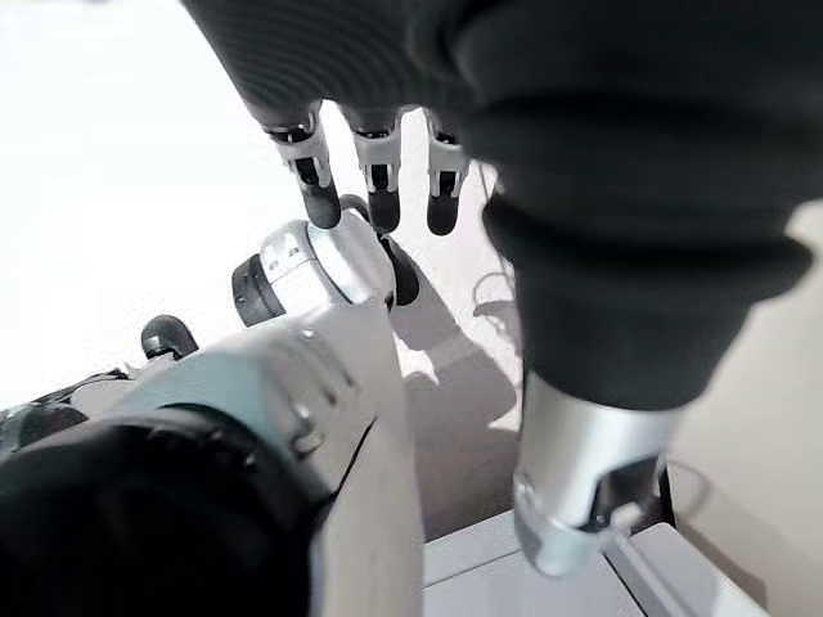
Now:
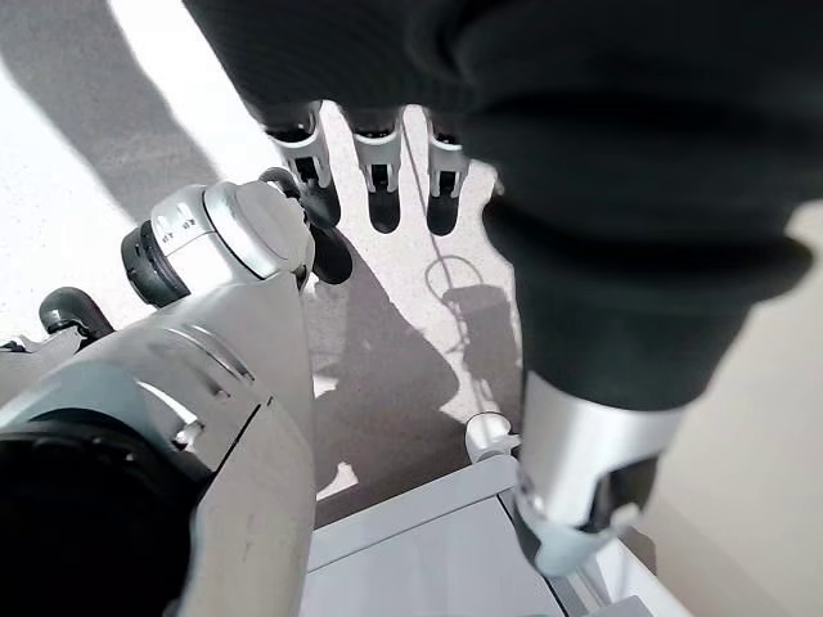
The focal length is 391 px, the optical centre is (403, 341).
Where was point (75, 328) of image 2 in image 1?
[171, 354]
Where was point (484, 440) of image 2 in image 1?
hidden
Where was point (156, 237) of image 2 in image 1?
[263, 266]
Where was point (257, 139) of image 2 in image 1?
hidden
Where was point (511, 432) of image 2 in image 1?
hidden
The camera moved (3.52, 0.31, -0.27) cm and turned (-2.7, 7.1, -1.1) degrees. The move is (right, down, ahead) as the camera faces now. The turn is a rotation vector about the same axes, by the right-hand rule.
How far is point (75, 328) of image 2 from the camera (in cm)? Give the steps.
Same point in image 1: (171, 354)
Lens distortion: too large to triangulate
Estimated depth ≈ 59.0 cm
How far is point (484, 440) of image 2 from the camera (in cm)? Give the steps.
Same point in image 1: hidden, so can't triangulate
Estimated depth ≈ 79.2 cm
